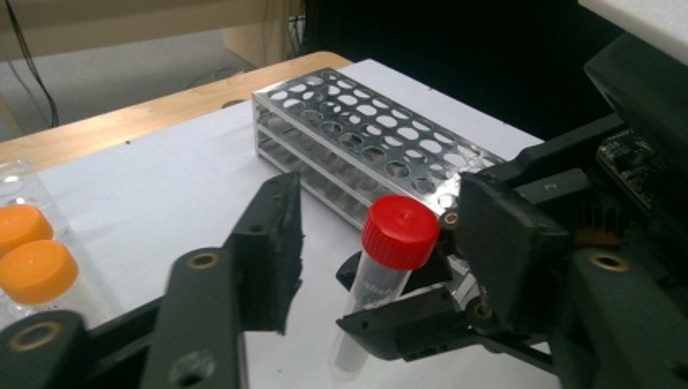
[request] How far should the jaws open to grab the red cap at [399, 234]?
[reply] 2.0 cm
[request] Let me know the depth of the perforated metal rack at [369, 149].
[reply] 28.0 cm
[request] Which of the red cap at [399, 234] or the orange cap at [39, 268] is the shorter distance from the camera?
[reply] the red cap
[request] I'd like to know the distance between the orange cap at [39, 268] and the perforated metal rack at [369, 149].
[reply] 21.2 cm
